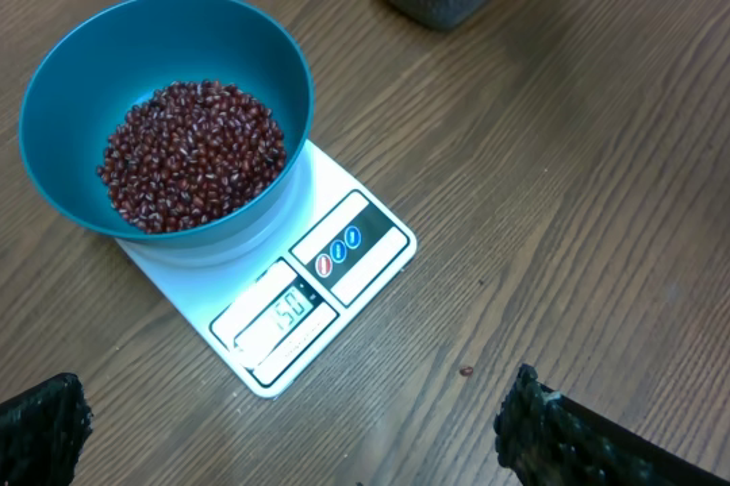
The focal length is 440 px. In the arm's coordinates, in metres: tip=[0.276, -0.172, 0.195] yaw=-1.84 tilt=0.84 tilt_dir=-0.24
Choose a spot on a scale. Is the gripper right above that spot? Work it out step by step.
Scale: at (268, 289)
Spot straight below the gripper: (310, 413)
Gap right in the image: about -0.027 m
Gap up in the image: about 0.076 m
Image right, in the arm's axes = (cos(yaw), sin(yaw)) = (cos(-1.84), sin(-1.84)) = (-0.266, -0.964)
Image up, in the arm's axes = (-sin(yaw), cos(yaw)) = (0.964, -0.266)
Move = gap right * image right + gap up * image up = -0.027 * (-0.266, -0.964) + 0.076 * (0.964, -0.266) = (0.080, 0.006) m
Goal = tip + move = (0.276, -0.172) + (0.080, 0.006) = (0.356, -0.166) m
Length of the move = sqrt(0.080^2 + 0.006^2) = 0.080 m
Lined up (within 0.02 m)? 0.080 >= 0.02, so no
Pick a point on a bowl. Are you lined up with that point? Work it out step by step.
Bowl: at (154, 42)
Spot straight below the gripper: (310, 413)
Gap right in the image: about -0.104 m
Gap up in the image: about 0.233 m
Image right, in the arm's axes = (cos(yaw), sin(yaw)) = (cos(-1.84), sin(-1.84)) = (-0.266, -0.964)
Image up, in the arm's axes = (-sin(yaw), cos(yaw)) = (0.964, -0.266)
Move = gap right * image right + gap up * image up = -0.104 * (-0.266, -0.964) + 0.233 * (0.964, -0.266) = (0.252, 0.038) m
Goal = tip + move = (0.276, -0.172) + (0.252, 0.038) = (0.528, -0.134) m
Length of the move = sqrt(0.252^2 + 0.038^2) = 0.255 m
Lined up (within 0.02 m)? 0.255 >= 0.02, so no
